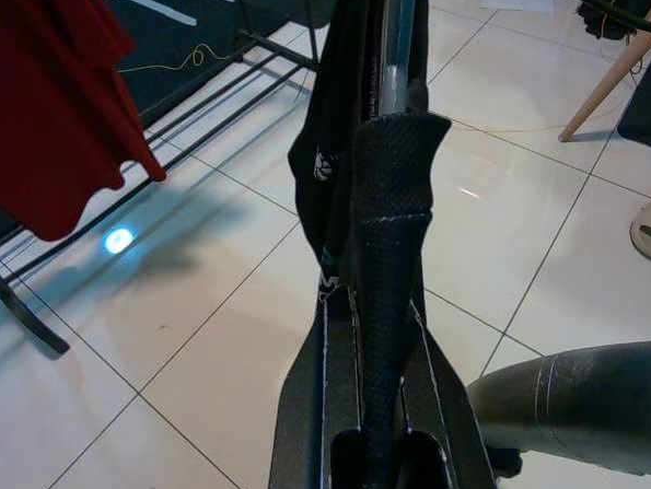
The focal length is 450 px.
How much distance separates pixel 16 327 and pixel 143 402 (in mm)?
360

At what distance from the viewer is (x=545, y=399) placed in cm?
37.7

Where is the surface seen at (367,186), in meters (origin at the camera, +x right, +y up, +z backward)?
(0.007, 0.009, -0.072)

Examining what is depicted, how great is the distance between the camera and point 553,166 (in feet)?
4.121

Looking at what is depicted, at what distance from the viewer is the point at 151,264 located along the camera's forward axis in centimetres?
111.0

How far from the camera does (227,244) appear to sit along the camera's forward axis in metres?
1.143

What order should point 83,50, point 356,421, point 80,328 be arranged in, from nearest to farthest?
point 356,421, point 83,50, point 80,328

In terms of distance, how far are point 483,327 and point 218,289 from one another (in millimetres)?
622

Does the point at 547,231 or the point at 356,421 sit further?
the point at 547,231

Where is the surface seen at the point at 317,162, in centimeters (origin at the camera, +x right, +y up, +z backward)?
(-0.3, 2.8, -15.4)

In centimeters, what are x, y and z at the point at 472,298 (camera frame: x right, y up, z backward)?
(34.3, -12.6, -103.8)

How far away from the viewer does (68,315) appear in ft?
3.378

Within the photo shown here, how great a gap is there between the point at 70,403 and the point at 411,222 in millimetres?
1051

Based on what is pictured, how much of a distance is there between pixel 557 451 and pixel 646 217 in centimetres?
101.7

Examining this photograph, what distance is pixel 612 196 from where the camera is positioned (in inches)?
46.87

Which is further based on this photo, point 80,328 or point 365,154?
point 80,328

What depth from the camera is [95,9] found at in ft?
2.187

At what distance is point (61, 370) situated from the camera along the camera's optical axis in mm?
952

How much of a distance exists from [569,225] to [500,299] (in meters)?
0.308

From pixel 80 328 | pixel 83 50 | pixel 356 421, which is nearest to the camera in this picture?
pixel 356 421

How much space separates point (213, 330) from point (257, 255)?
21.7cm

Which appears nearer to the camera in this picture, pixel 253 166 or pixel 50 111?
pixel 50 111

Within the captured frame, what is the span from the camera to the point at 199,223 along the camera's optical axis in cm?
118.3
